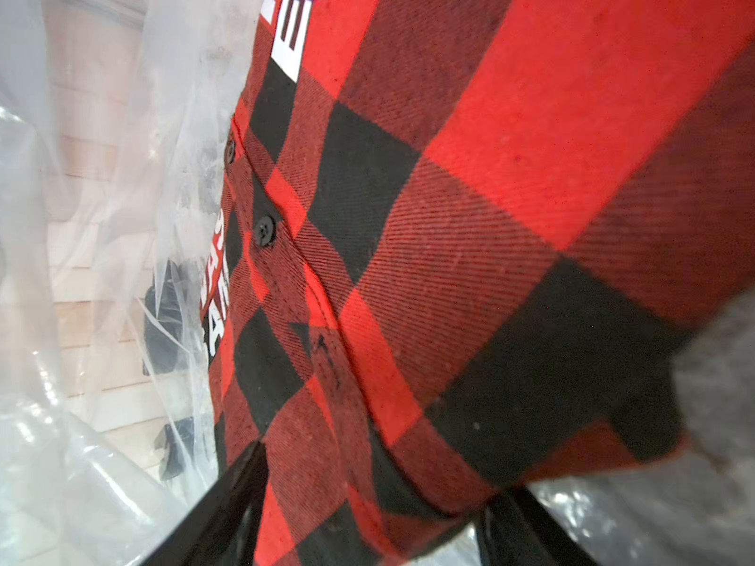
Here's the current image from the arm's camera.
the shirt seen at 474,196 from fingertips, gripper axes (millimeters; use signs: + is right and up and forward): (20, 74, 0)
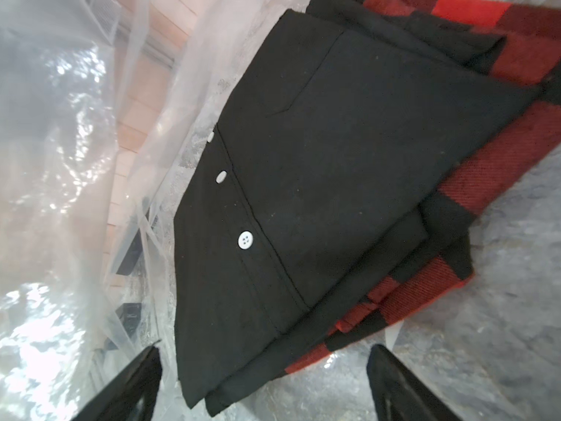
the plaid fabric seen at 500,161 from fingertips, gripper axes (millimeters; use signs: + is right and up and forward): (96, 62, 40)
